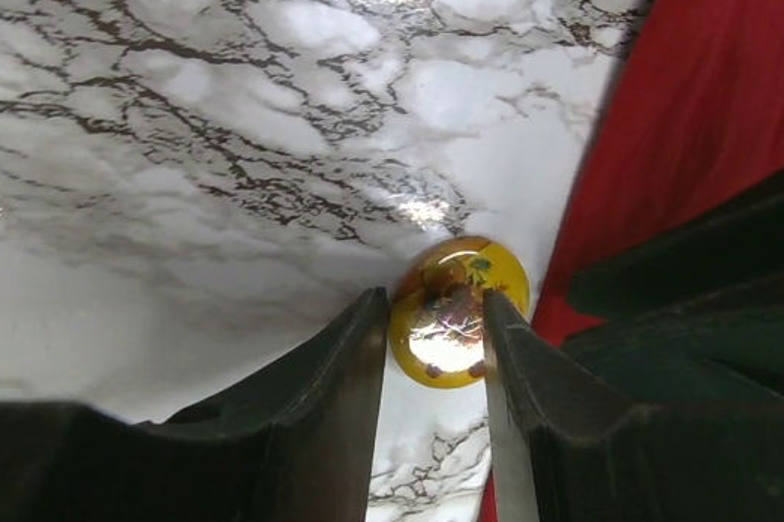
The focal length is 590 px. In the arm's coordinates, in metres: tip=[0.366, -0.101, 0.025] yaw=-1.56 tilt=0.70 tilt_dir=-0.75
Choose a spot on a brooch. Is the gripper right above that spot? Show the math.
Brooch: at (456, 311)
Spot straight below the gripper: (422, 293)
Gap right in the picture ≈ 0.009 m
Gap up in the picture ≈ -0.006 m
Picture right, in the arm's axes = (cos(yaw), sin(yaw)) = (cos(-1.56), sin(-1.56)) = (0.011, -1.000)
Picture up, in the arm's axes = (-sin(yaw), cos(yaw)) = (1.000, 0.011)
Move = gap right × picture right + gap up × picture up = 0.009 × (0.011, -1.000) + (-0.006) × (1.000, 0.011) = (-0.006, -0.009) m
Goal = tip + move = (0.366, -0.101) + (-0.006, -0.009) = (0.360, -0.110) m
Distance to move = √((-0.006)² + (-0.009)²) = 0.011 m
Lined up (within 0.02 m)? 0.011 < 0.02, so yes
